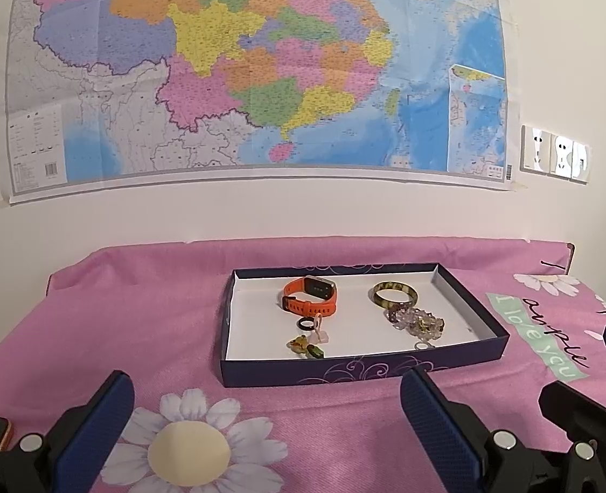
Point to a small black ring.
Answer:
(307, 324)

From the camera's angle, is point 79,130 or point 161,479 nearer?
point 161,479

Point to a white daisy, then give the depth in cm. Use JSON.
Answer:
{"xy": [189, 453], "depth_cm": 20.0}

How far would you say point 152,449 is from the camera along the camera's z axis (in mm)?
197

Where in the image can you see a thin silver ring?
(423, 346)

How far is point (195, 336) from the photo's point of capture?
34.4 centimetres

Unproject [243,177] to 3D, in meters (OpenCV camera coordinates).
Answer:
(-0.089, -0.106, 0.493)

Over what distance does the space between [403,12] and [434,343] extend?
0.496m

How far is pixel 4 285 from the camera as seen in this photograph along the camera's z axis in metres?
0.484

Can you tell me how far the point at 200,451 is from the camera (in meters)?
0.203

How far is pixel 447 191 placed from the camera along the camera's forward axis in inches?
21.18

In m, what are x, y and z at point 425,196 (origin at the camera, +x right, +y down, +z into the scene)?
(0.210, -0.087, 0.537)

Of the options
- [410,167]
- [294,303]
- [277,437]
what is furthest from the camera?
[410,167]

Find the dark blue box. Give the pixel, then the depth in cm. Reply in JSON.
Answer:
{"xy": [361, 367], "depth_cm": 28.1}

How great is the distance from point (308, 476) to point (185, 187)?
0.430 meters

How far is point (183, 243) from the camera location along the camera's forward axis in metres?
0.500

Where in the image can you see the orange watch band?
(310, 296)

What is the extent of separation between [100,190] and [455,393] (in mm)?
565

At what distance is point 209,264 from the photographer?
49.9 cm

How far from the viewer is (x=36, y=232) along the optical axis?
0.467m

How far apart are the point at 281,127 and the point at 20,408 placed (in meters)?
0.487

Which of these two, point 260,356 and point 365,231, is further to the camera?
point 365,231

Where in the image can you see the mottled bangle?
(394,296)
